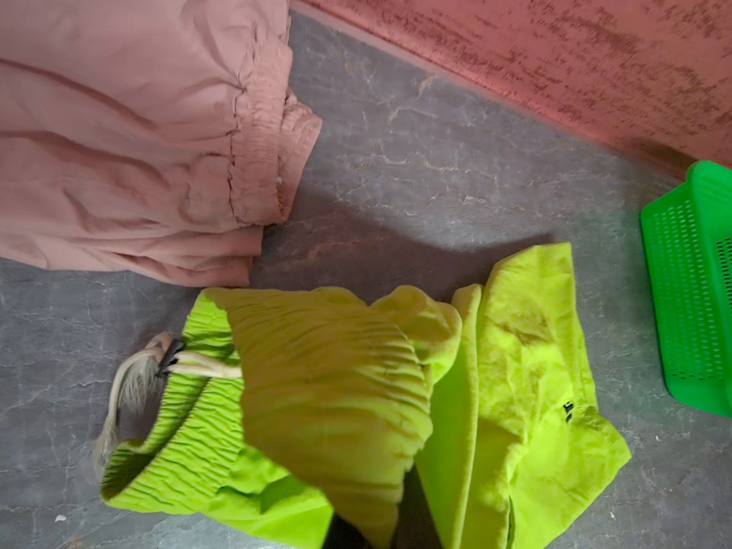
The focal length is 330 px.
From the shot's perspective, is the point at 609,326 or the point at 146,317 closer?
the point at 146,317

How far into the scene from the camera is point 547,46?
43.1 centimetres

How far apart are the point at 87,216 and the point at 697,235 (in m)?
0.71

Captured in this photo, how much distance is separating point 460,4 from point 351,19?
0.14 meters

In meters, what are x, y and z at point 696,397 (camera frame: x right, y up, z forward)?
(0.472, -0.163, 0.450)

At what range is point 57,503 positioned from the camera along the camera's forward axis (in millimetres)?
241

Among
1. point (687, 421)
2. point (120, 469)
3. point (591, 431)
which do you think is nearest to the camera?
point (120, 469)

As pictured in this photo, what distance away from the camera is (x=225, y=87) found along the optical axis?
0.984 ft

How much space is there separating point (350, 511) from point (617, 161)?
71.5cm

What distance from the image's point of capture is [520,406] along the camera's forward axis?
12.38 inches

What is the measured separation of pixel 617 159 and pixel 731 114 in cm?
15.7

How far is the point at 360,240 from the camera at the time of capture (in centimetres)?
36.2

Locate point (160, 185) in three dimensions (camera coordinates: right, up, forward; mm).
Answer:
(-160, 65, 262)

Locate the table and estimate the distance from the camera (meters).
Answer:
(446, 155), 0.430 meters

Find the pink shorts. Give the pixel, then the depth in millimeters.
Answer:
(82, 131), 261 millimeters

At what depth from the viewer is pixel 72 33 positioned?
10.69 inches

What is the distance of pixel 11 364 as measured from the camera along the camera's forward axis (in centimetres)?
24.6

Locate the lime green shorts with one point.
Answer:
(330, 383)

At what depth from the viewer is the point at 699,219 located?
0.45m

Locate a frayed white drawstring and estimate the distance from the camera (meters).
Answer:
(127, 383), 0.249 meters

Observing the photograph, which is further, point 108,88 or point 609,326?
point 609,326
